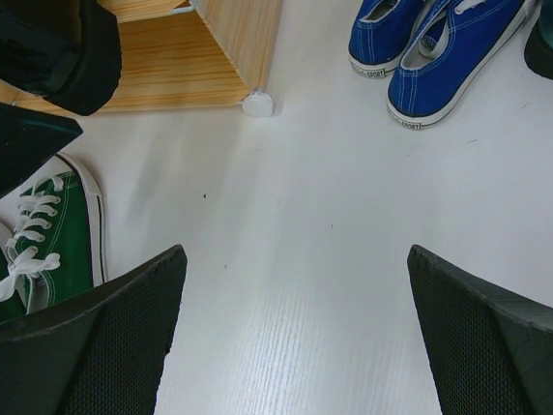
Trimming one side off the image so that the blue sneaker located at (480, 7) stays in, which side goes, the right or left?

left

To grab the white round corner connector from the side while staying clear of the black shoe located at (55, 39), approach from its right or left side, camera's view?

right

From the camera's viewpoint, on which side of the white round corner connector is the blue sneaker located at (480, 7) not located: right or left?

left

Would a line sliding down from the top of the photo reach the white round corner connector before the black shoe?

no

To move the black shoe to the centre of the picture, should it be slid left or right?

right

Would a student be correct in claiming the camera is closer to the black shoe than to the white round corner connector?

yes

